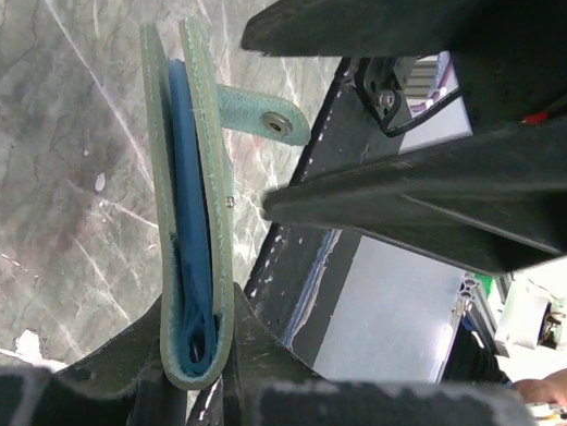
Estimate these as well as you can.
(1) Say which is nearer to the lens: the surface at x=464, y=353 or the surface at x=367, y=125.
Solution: surface at x=367, y=125
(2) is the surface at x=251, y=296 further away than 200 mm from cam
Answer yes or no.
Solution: yes
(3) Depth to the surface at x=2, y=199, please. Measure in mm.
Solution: 175
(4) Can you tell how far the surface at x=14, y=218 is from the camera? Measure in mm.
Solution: 180
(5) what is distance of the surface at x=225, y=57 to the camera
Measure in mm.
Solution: 265
